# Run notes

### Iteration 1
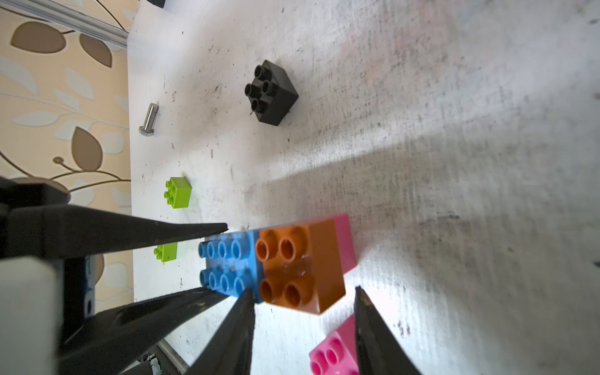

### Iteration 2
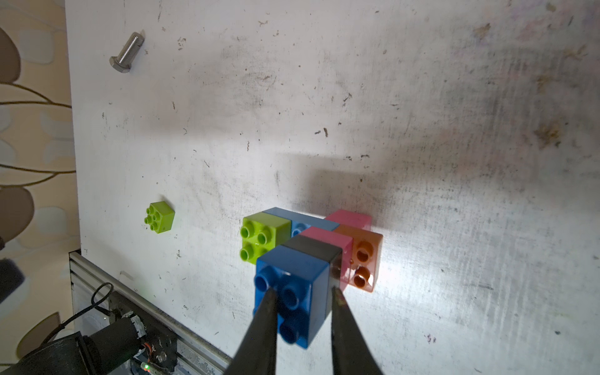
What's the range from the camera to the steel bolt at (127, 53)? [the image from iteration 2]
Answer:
Roughly 32.2 cm from the viewpoint.
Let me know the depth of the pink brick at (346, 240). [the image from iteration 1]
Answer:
About 12.7 cm.
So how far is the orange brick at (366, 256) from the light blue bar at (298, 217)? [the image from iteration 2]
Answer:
I get 6.5 cm.
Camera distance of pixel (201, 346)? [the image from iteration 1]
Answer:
About 27.2 cm from the camera.
